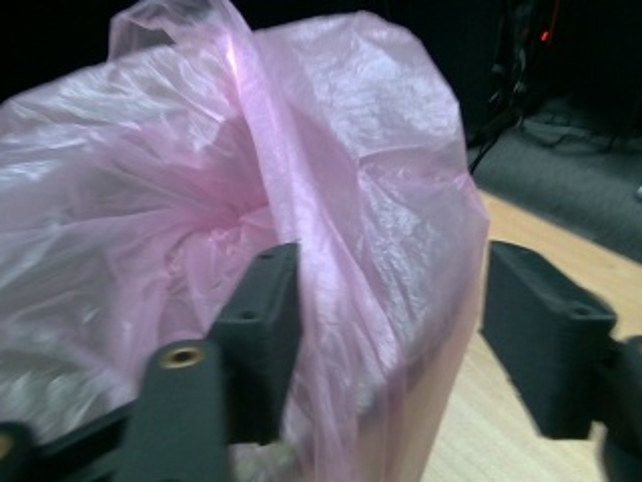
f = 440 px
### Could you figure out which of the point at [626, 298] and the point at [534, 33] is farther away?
the point at [534, 33]

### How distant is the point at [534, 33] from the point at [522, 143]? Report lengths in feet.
about 1.5 feet

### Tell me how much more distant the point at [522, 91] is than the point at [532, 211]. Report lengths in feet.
about 1.1 feet

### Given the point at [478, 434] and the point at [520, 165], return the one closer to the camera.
the point at [478, 434]

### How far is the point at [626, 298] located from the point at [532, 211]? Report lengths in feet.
about 3.8 feet

